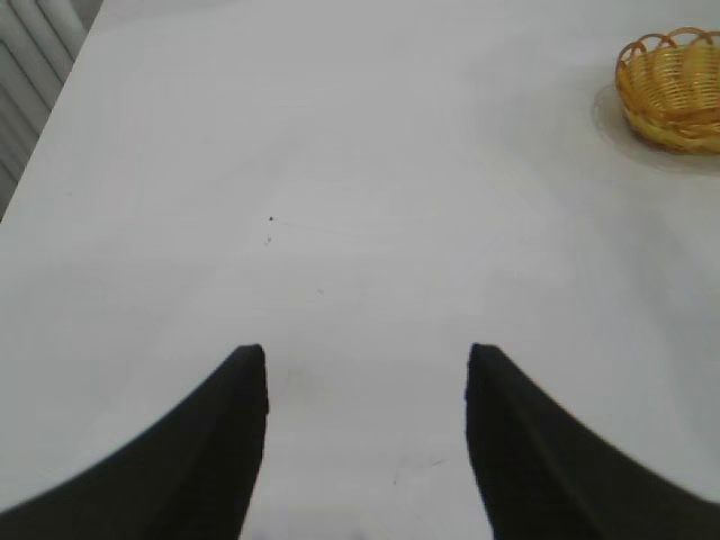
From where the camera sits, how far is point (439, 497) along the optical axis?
1.060 feet

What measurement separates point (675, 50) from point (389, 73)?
241mm

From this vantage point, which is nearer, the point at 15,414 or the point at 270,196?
the point at 15,414

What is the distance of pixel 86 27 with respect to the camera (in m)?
0.641

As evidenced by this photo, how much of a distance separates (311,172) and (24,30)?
347 millimetres

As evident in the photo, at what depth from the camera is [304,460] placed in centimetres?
33.9

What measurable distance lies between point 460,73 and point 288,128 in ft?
0.557

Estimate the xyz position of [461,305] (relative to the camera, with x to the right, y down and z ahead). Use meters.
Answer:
(0.064, 0.034, 0.393)

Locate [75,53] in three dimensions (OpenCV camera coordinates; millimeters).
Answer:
(-315, -218, 634)

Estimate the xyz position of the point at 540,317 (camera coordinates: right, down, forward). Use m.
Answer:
(0.114, 0.041, 0.382)

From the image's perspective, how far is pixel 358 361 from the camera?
37.3 cm

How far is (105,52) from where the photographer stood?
0.587 metres

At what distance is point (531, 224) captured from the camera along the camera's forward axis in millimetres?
430

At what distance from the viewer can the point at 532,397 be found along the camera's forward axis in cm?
9.6

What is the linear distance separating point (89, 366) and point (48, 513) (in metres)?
0.355

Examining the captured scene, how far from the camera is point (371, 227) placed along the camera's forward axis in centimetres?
43.8

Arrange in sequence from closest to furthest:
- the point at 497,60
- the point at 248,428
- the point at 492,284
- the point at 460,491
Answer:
the point at 248,428, the point at 460,491, the point at 492,284, the point at 497,60

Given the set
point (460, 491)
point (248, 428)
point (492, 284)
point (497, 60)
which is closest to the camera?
point (248, 428)

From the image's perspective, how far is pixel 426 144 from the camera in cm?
48.9

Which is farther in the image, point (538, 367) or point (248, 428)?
point (538, 367)

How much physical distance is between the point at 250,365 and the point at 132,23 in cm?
61.4

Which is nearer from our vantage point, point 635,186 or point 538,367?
point 538,367

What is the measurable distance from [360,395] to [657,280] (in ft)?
0.702
